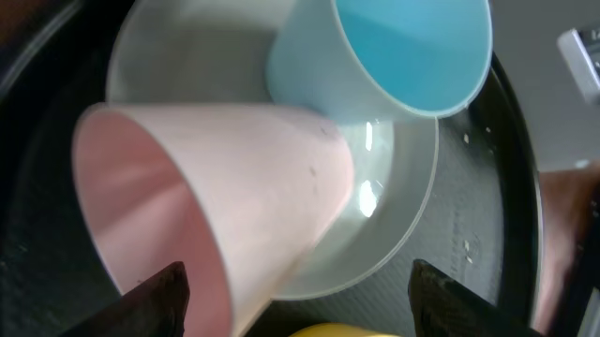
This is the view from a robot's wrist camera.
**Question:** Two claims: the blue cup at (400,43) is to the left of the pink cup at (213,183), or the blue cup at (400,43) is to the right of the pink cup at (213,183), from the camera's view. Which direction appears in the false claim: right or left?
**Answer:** Left.

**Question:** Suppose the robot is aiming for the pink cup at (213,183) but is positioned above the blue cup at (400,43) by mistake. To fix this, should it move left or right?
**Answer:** Left.

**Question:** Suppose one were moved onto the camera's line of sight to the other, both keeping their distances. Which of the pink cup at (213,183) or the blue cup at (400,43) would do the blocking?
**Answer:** The pink cup.

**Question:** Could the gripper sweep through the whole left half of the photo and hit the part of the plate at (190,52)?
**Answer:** Yes.

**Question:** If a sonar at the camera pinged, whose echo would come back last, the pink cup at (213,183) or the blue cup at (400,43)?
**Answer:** The blue cup.

